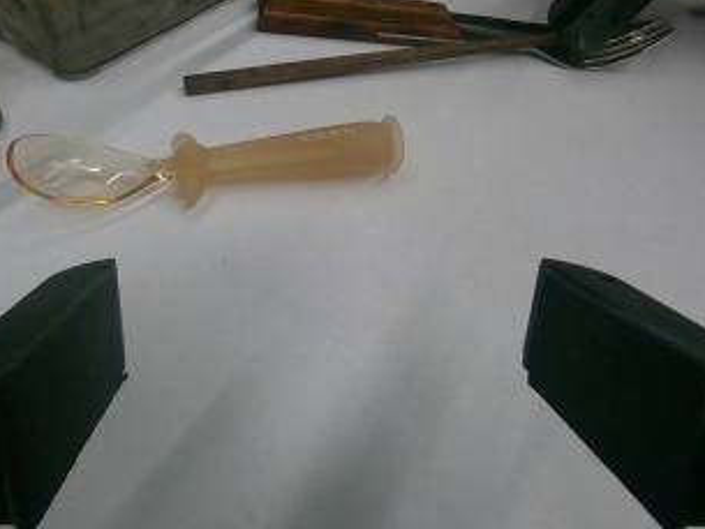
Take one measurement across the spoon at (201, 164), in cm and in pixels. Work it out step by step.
Real span ≈ 13.8 cm
Edge pixels: (13, 174), (400, 154)
Span in pixels = √((400 − 13)² + (174 − 154)²) = 388 px
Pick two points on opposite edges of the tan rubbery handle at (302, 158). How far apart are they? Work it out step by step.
Real span ≈ 8.3 cm
Edge pixels: (175, 170), (401, 150)
Span in pixels = √((401 − 175)² + (170 − 150)²) = 227 px
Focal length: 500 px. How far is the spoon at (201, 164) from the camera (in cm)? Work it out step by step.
Depth = focal length × real span / span in pixels = 500 × 13.8 / 388 = 17.8 cm
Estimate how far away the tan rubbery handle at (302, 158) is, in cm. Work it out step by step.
Depth = focal length × real span / span in pixels = 500 × 8.3 / 227 = 18.3 cm
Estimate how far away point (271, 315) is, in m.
0.149
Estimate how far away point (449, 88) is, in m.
0.231
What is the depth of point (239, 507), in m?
0.116
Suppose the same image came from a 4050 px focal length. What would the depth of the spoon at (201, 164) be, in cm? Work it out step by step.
Depth = focal length × real span / span in pixels = 4050 × 13.8 / 388 = 144.0 cm
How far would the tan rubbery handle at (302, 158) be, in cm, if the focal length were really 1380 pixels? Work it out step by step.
Depth = focal length × real span / span in pixels = 1380 × 8.3 / 227 = 50.5 cm
